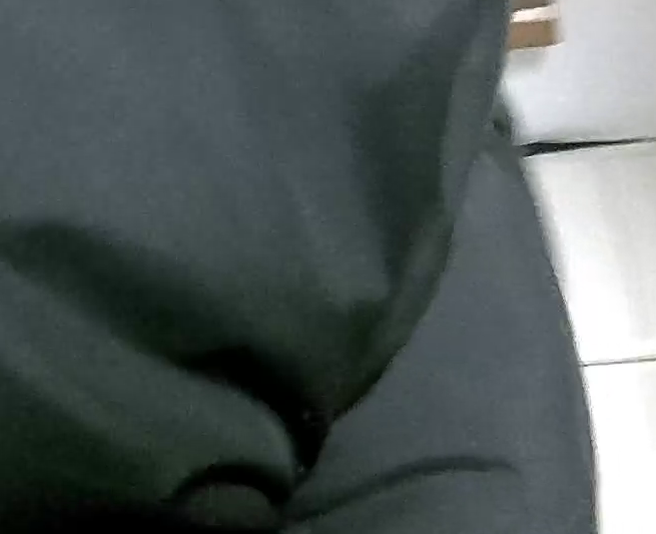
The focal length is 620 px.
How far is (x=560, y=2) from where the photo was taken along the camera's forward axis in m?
1.481

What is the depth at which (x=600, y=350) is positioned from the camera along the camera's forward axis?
1557mm

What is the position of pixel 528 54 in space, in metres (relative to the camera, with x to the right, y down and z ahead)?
(0.607, -0.599, 1.640)

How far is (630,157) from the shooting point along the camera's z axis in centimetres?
184.0

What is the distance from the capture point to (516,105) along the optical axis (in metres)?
1.796

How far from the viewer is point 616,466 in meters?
1.396

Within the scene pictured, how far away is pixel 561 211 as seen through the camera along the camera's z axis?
1799mm

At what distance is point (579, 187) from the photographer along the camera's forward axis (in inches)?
71.96

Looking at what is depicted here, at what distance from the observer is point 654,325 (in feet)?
5.080

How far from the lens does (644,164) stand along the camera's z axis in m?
1.815
